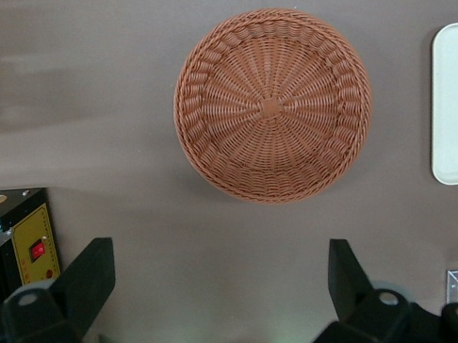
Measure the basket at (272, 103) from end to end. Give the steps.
Physical size ≈ 28.9 cm
Edges: (174, 106), (370, 106)
Apparent size = 370 − 174 = 196 px
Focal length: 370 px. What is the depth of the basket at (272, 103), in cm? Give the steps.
Depth = focal length × physical size / apparent size = 370 × 28.9 / 196 = 54.6 cm
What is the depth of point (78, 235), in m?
0.644
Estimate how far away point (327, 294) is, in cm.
66.9
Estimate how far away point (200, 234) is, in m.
0.643
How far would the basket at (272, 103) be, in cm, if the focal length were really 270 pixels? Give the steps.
Depth = focal length × physical size / apparent size = 270 × 28.9 / 196 = 39.8 cm
